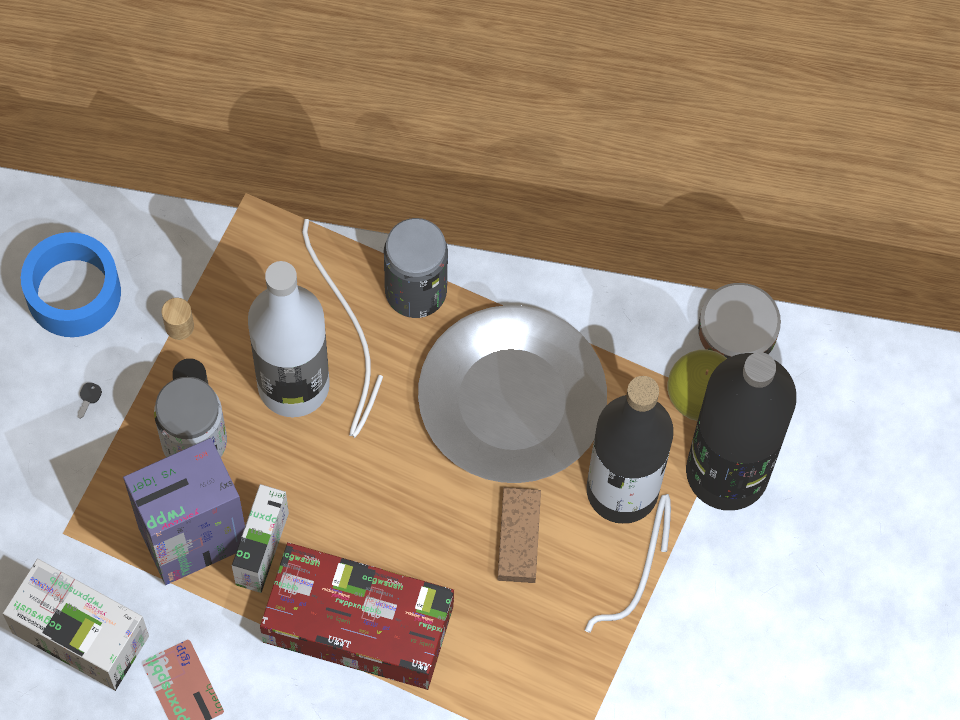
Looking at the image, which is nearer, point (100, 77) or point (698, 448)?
point (698, 448)

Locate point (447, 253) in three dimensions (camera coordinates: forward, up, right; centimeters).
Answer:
(302.5, 11.0, -3.4)

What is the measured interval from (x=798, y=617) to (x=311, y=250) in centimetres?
64.8

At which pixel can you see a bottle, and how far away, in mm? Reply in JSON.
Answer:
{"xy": [740, 430], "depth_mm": 2825}

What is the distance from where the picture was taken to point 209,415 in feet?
9.690

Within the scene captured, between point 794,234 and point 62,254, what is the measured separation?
110.8cm

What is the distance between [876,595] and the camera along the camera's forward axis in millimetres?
3019

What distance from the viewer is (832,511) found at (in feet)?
10.005

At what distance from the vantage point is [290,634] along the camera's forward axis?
2.926 meters

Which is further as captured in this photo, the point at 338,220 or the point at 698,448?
the point at 338,220

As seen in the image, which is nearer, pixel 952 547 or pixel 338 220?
pixel 952 547

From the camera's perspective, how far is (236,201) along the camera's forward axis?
381.7 cm

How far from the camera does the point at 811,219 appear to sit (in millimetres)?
3824

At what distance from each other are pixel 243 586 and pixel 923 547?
0.704 meters

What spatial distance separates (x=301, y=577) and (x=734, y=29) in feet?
4.218

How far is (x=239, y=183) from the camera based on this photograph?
150.64 inches

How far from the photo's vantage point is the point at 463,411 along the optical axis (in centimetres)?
307.6

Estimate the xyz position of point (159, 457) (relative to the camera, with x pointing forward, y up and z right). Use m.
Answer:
(3.056, -0.102, -0.334)
